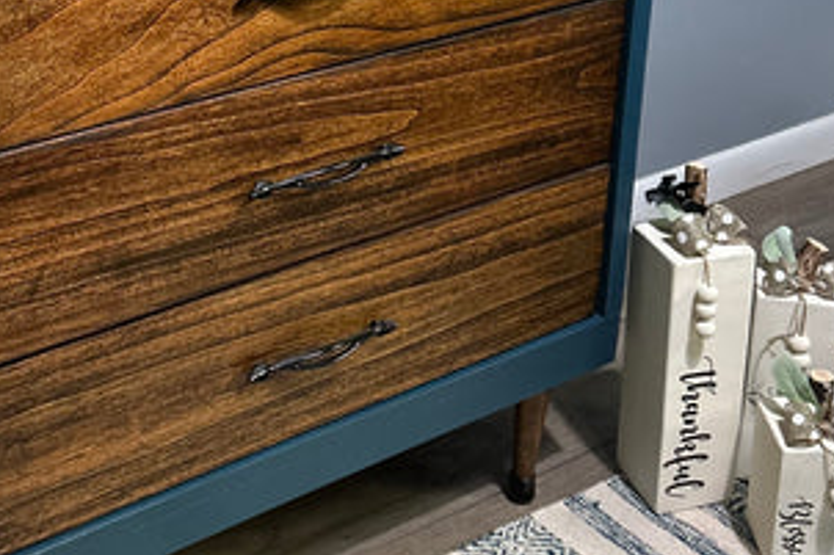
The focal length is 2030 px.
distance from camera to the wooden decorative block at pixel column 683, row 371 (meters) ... 2.20
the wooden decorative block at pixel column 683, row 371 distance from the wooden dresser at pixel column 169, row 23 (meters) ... 0.81
